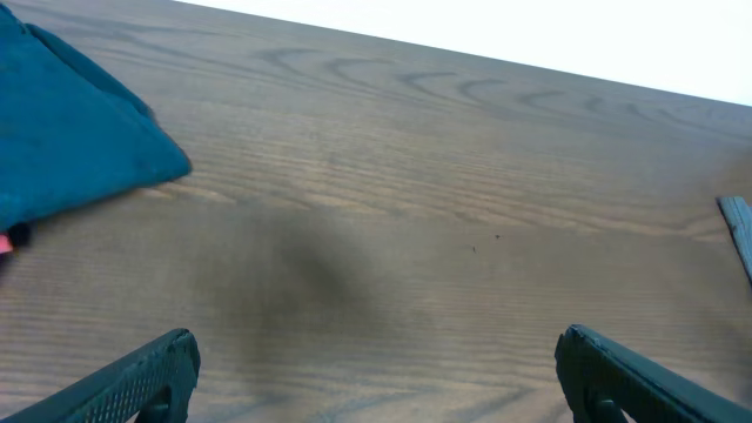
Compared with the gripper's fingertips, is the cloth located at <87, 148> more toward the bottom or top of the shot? top
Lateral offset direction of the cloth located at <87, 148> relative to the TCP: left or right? left
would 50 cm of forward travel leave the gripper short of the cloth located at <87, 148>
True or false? false
